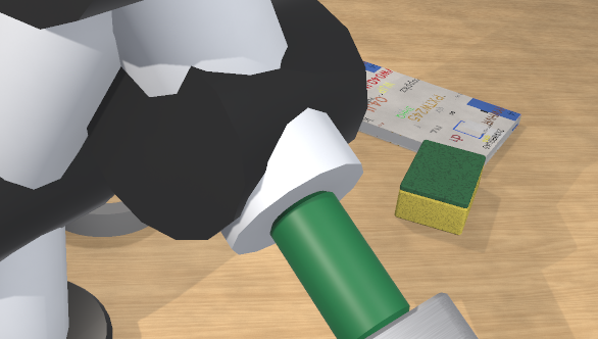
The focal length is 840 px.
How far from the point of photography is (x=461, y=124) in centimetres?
97.6

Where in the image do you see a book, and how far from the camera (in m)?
(432, 114), 0.988 m

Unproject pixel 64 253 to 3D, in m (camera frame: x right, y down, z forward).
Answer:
(-0.152, 0.055, 0.558)

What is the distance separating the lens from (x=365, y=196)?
0.85 meters

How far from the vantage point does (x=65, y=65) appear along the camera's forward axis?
0.40m

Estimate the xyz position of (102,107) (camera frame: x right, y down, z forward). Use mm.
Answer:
(-102, -32, 443)

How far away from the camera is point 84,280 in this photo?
694 mm

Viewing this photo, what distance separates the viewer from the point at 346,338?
0.42m

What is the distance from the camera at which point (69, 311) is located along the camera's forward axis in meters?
0.61

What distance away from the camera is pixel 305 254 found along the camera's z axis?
427mm

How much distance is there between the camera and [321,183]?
1.420ft

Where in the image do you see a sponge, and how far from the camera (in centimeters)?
(440, 187), 80.4 centimeters

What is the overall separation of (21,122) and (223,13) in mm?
122
